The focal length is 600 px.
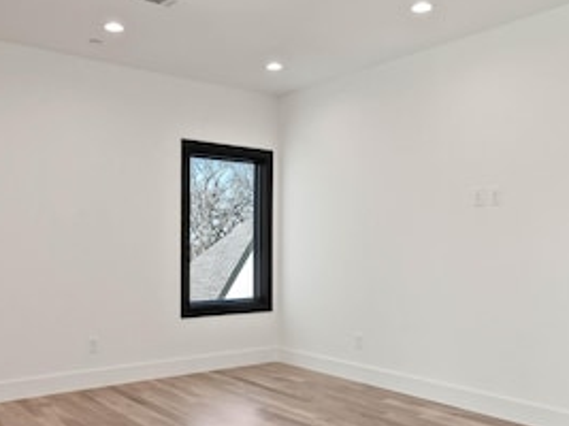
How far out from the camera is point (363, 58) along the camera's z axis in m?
5.11

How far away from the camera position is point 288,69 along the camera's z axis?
539cm

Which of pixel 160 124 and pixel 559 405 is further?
pixel 160 124

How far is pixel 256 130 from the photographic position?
6.19 m

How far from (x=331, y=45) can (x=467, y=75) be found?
3.51ft

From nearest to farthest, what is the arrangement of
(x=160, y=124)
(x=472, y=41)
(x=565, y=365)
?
(x=565, y=365), (x=472, y=41), (x=160, y=124)

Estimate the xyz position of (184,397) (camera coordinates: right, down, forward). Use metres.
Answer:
(-0.80, 1.47, 4.68)

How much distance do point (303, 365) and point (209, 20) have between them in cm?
341

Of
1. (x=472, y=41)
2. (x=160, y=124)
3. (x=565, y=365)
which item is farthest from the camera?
(x=160, y=124)

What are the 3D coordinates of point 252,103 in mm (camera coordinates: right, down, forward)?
(-330, -1117, 6166)

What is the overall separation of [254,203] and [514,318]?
302 centimetres

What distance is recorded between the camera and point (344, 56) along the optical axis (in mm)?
5039

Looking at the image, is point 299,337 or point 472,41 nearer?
point 472,41

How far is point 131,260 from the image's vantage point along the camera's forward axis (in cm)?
529

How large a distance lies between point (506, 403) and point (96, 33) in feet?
13.1

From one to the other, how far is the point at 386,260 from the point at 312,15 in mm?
2145

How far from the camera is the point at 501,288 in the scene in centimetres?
426

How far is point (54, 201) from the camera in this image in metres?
4.89

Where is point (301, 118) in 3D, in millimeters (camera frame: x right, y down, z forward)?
(170, -950, 6076)

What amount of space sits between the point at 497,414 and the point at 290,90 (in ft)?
11.9

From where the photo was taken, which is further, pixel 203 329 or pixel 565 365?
pixel 203 329

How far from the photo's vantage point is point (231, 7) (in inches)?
156

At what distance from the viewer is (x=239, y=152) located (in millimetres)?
6053
